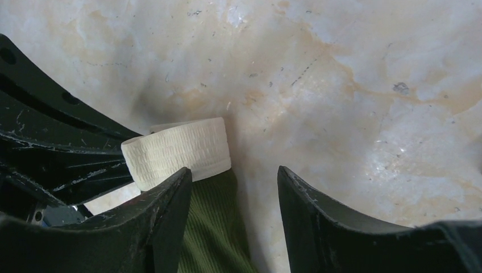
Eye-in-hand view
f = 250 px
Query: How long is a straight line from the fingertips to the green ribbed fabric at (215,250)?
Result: Around 2.7 in.
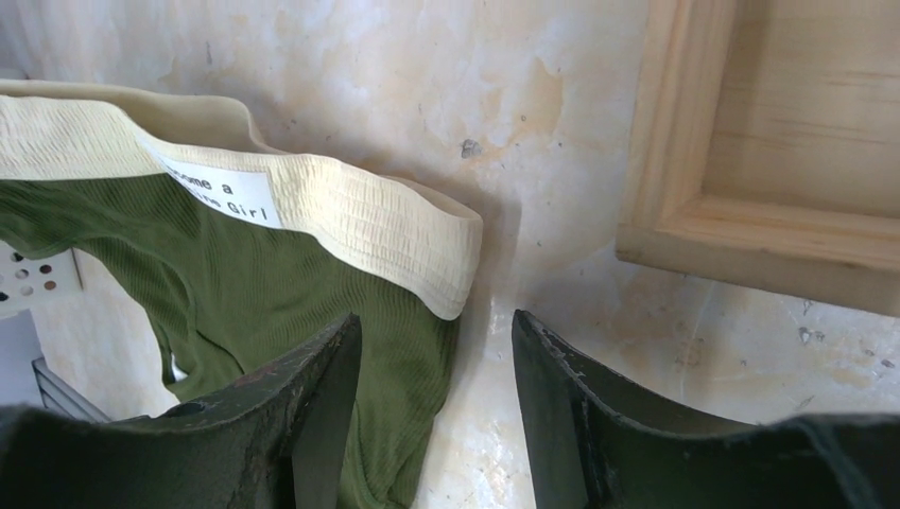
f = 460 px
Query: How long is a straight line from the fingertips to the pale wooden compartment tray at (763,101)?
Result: Around 4.1 in.
